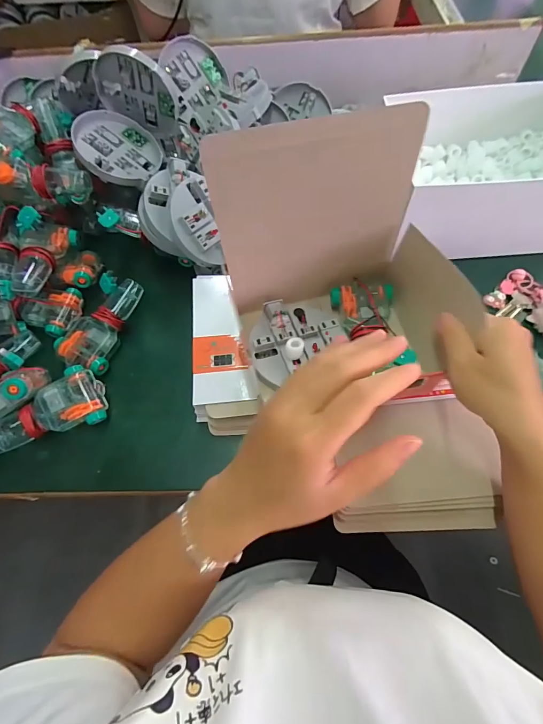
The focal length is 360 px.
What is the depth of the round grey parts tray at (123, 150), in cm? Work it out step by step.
Edges: (75, 119), (152, 176)
True size ~ 12.6 cm
Size in the image = sqrt((152 - 75)**2 + (176 - 119)**2) = 96 px
Distance from the camera = focal length * true size / size in the image = 360 * 12.6 / 96 = 47.2 cm
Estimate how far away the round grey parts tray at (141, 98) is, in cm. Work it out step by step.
Edges: (93, 64), (178, 113)
True size ~ 12.7 cm
Size in the image = sqrt((178 - 93)**2 + (113 - 64)**2) = 98 px
Distance from the camera = focal length * true size / size in the image = 360 * 12.7 / 98 = 46.7 cm
